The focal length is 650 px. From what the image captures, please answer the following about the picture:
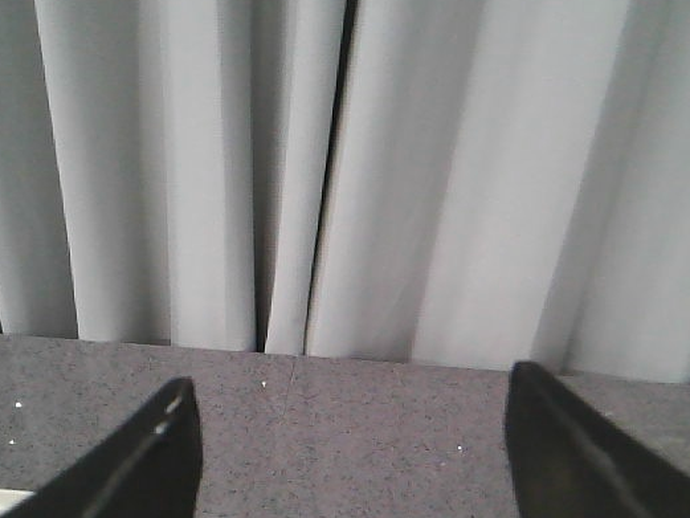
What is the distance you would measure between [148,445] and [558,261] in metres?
0.59

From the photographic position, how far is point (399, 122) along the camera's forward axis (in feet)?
1.89

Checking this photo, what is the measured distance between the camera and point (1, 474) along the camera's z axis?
0.54 m

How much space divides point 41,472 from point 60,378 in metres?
0.12

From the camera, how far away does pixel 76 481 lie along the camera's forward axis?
81 mm

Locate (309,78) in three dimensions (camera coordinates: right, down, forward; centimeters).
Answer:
(-3.0, -15.0, 54.0)

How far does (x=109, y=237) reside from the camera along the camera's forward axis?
0.64 metres

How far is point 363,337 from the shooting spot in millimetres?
699

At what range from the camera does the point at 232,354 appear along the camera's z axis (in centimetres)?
68.9

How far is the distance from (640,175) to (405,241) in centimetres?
23.1

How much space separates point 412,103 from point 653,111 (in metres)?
0.22

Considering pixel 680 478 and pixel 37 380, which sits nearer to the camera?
pixel 680 478

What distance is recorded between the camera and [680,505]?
0.231 feet

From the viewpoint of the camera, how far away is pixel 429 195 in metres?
0.64

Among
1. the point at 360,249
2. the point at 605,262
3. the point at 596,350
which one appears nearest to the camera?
the point at 360,249

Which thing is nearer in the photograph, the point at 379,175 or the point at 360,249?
the point at 379,175

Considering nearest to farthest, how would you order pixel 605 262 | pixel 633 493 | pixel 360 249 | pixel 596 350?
pixel 633 493, pixel 360 249, pixel 605 262, pixel 596 350

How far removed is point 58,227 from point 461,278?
418 millimetres

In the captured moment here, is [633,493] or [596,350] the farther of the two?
[596,350]

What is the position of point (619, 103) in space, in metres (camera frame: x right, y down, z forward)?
(0.236, -0.134, 0.562)

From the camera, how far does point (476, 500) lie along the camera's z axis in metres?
0.55

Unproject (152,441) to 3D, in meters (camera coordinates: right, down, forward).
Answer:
(-0.026, 0.025, 0.089)

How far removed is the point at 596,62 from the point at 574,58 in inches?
0.71
